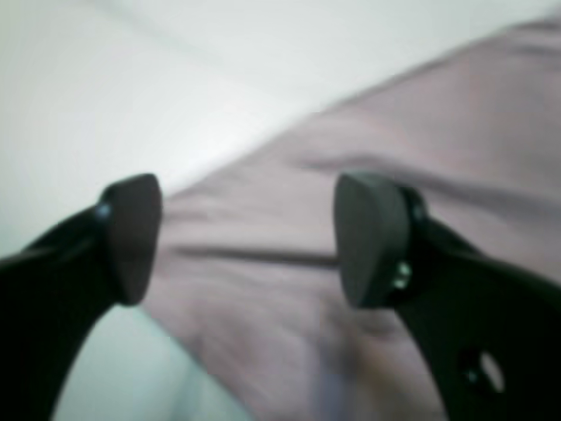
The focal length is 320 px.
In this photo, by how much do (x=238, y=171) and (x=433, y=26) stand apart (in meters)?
0.21

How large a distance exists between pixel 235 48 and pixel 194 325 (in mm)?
230

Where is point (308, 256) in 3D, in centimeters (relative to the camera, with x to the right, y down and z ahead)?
(2.0, 3.4, 23.9)

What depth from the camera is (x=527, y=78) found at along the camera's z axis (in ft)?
0.89

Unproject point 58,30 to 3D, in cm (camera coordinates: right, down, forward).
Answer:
(-20.6, -16.8, 27.6)

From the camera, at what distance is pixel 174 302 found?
0.23 m

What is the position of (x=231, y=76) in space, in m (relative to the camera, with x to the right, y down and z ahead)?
(-0.042, -0.114, 0.268)

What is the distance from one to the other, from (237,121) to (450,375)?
22.9 cm

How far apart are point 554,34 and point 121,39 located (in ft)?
1.21

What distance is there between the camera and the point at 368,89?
268 mm

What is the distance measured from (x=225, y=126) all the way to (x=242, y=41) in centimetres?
8.2

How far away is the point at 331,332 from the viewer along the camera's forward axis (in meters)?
0.23

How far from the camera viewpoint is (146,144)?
0.25 m

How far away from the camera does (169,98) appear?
0.26 m

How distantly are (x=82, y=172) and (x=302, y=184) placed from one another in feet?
0.58

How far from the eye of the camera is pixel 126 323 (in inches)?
8.72

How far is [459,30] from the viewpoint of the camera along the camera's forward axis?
0.920 feet

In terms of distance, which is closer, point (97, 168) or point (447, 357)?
point (447, 357)

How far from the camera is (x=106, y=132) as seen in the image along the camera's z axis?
9.95 inches

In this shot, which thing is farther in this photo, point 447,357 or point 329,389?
point 329,389
